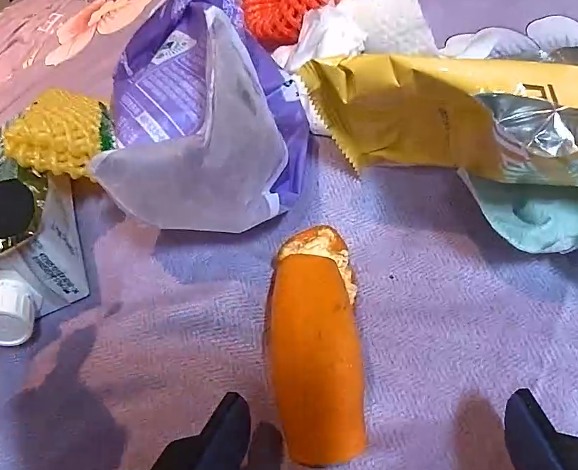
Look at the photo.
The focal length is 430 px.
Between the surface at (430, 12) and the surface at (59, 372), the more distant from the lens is the surface at (430, 12).
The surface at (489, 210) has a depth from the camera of 13 cm.
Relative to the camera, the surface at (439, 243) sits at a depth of 15 cm.
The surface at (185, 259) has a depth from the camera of 17 cm.
